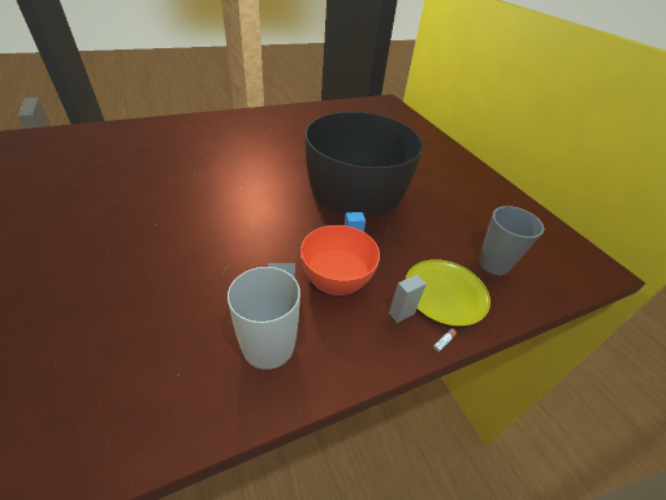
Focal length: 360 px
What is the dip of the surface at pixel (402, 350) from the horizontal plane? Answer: 0 deg.
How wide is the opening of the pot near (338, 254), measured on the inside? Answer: 120 millimetres.
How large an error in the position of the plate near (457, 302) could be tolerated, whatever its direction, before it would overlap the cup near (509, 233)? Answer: 35 millimetres.
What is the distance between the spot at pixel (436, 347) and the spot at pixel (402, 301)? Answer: 78 millimetres.
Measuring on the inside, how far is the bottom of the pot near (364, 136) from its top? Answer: 115 millimetres.
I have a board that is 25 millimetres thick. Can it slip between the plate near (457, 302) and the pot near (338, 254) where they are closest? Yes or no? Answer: Yes.
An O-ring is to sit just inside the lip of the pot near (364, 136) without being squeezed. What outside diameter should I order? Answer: 223 millimetres.
